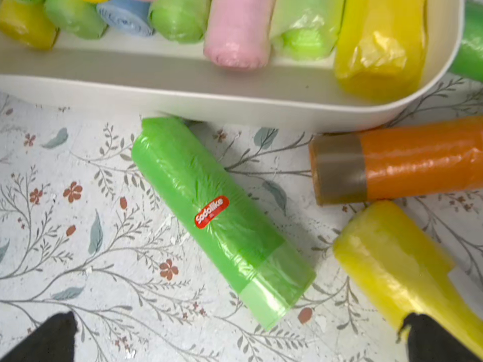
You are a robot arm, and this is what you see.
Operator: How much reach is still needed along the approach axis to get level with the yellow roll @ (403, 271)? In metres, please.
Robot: roughly 0.071 m
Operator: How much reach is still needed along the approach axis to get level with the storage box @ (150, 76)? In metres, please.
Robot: roughly 0.222 m
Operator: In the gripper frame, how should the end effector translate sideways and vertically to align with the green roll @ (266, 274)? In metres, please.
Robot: right 0.012 m, down 0.065 m
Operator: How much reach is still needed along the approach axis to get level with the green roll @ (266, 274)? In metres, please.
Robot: roughly 0.082 m
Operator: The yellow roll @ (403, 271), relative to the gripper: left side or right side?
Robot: right
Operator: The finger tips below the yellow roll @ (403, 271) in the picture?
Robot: yes
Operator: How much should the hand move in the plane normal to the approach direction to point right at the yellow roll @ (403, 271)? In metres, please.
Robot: right 0.085 m, down 0.051 m
